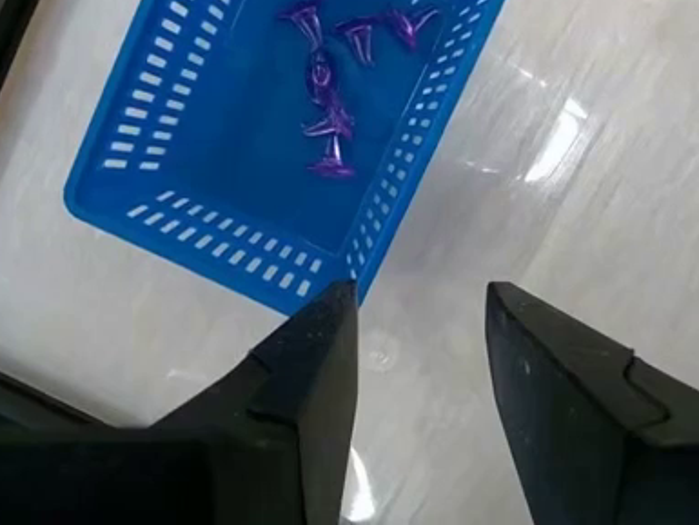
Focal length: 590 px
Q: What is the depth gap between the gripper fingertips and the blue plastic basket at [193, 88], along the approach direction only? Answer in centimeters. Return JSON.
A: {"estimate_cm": 15.3}
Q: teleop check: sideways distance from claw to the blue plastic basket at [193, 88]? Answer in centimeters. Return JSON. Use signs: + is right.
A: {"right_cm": -8.5}
